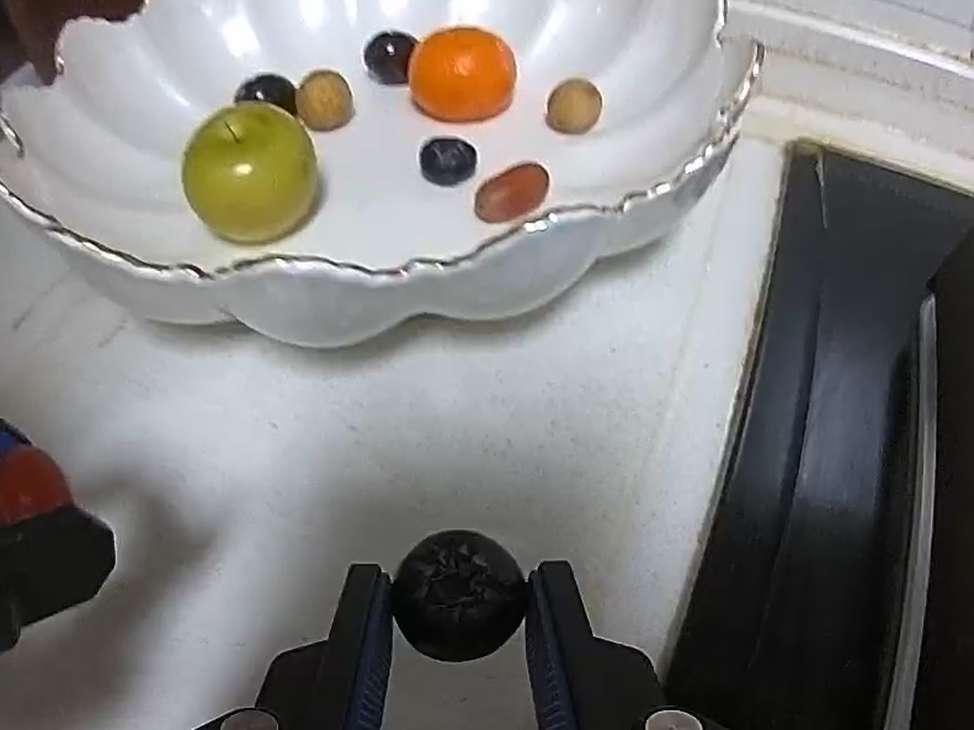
> What is the distance between the green apple seen at (251, 177) and the reddish jujube seen at (512, 190), measured point to point?
8.9 cm.
> With the gripper opened to 5 cm, will the dark round berry seen at (457, 596) fit between the fingers? Write 1 for yes and 0 for no.
1
> how far between the white scalloped bowl seen at (571, 273) and the dark round berry seen at (457, 596)
10.3 cm.
